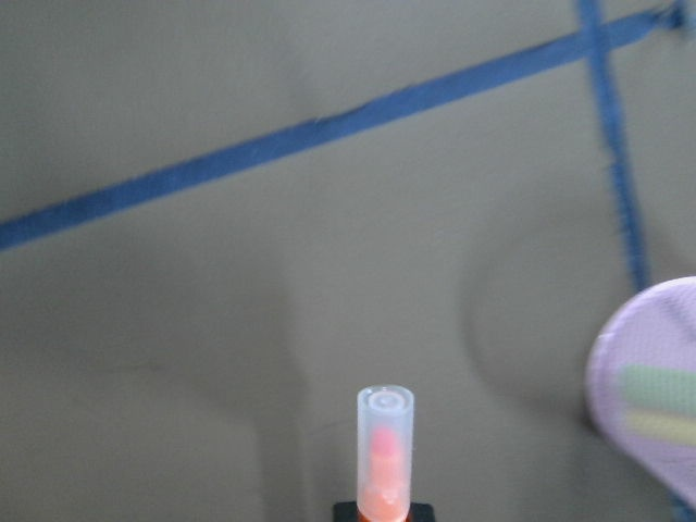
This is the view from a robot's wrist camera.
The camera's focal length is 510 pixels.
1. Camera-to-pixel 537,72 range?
24.9 cm from the camera.
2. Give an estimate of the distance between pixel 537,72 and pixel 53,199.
It's about 23.8 cm.
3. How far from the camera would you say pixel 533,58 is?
About 24.8 cm.
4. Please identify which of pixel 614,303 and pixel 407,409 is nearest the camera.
Pixel 407,409, by the look of it.
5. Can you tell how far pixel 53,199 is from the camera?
Maybe 23.1 cm.
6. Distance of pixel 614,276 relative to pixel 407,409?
It's about 17.1 cm.
